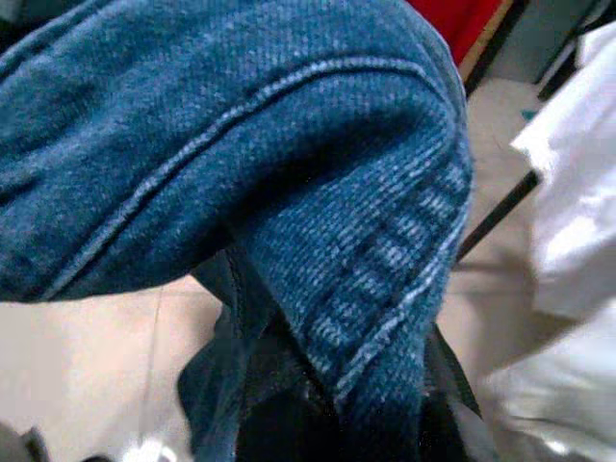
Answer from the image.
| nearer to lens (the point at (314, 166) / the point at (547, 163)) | the point at (314, 166) |
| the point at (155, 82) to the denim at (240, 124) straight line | 0.6 inches |
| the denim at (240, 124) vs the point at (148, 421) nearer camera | the denim at (240, 124) |
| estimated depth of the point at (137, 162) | 2.4 inches |
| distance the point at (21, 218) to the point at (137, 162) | 1.0 inches |
